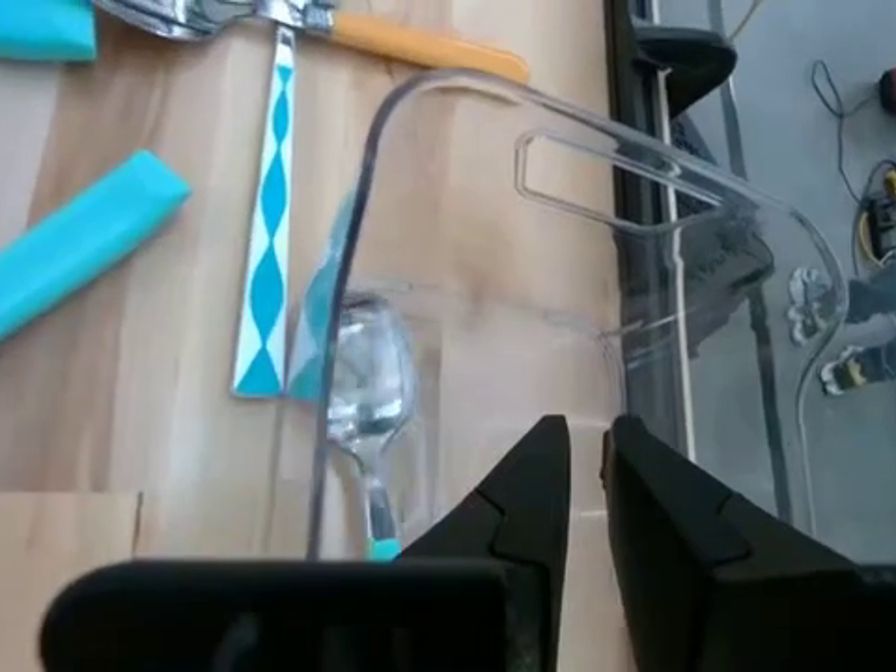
My fingers vs the slanting teal handle near column 112, row 217: how far apart, left to right, in m?
=> left: 0.132
How far from the tips of my gripper is the orange handle near column 432, row 49, in m? Number only.
=> 0.218
How much further along its pointing direction must the tool tip go to reach the level of the slanting teal handle near column 112, row 217, in m? Number only.
=> 0.081
